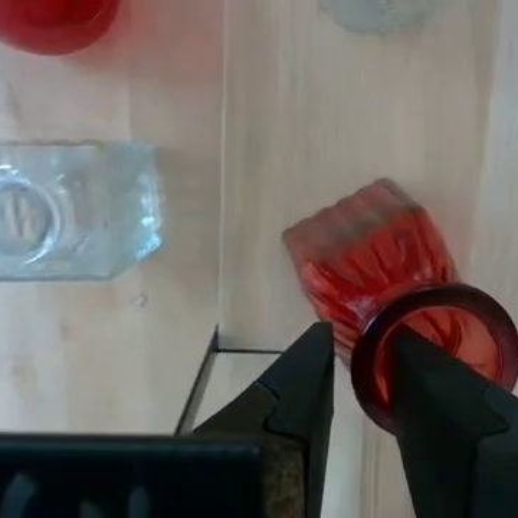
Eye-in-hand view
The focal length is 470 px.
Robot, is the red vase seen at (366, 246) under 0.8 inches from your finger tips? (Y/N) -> N
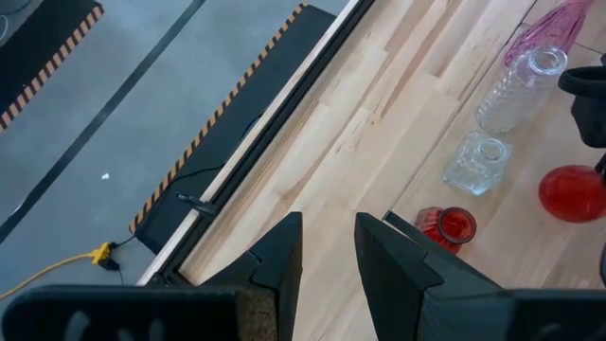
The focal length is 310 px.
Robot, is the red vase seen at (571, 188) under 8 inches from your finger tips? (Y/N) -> N
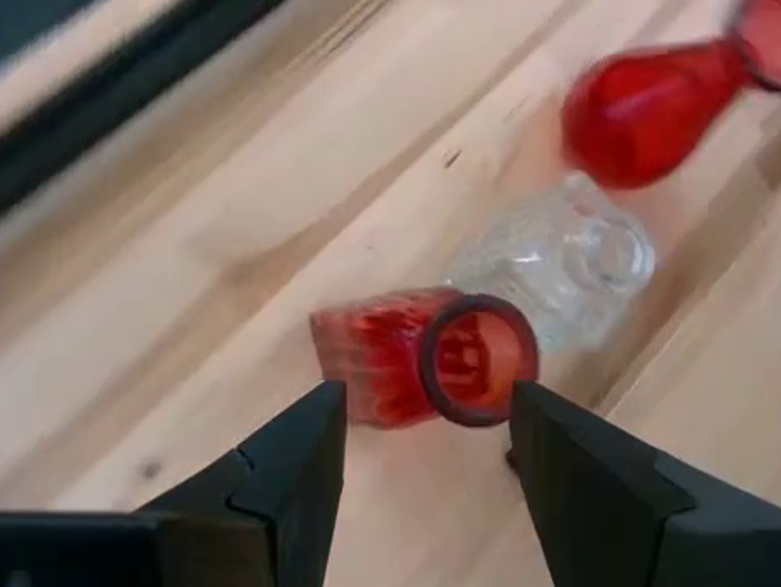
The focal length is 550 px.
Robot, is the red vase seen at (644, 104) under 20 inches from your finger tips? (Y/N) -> Y
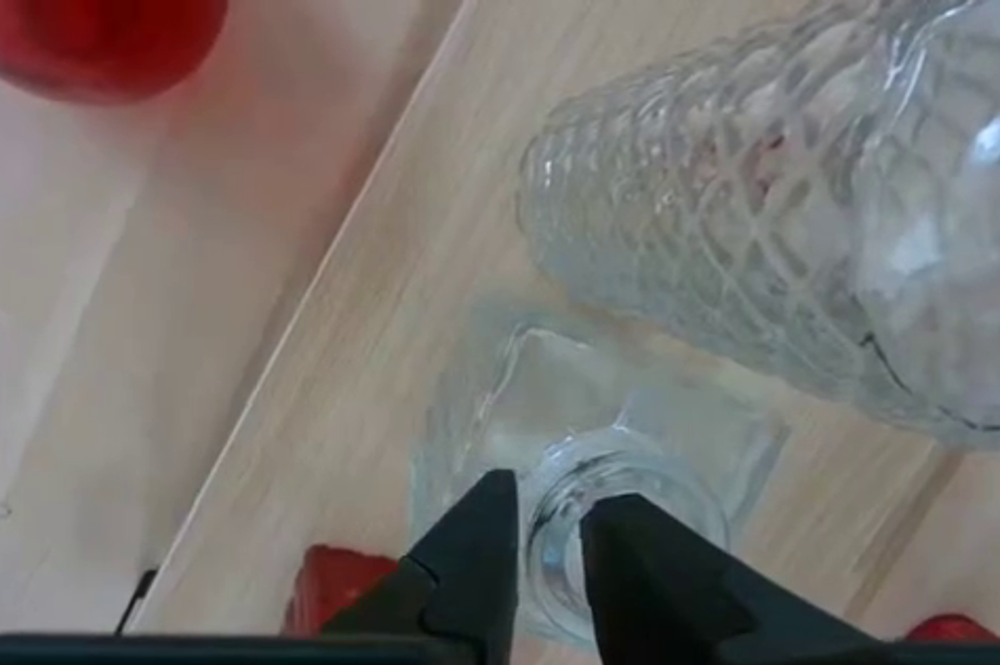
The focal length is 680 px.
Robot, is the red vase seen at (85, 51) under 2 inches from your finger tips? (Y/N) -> N
